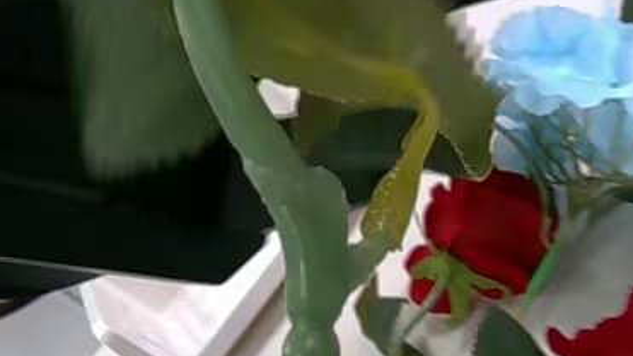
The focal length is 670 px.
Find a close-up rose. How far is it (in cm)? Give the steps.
Position in the image: (505, 230)
Edges: (427, 238), (553, 230)
Span in pixels = sqrt((553 - 427)^2 + (238 - 230)^2) = 126 px
True span: about 7.0 cm
Distance from the camera = focal length * true span / span in pixels = 670 * 7.0 / 126 = 37.2 cm
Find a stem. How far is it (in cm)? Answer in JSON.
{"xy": [439, 287], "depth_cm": 40.1}
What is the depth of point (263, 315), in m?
0.64
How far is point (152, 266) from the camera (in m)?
0.18
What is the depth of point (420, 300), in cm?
43.3
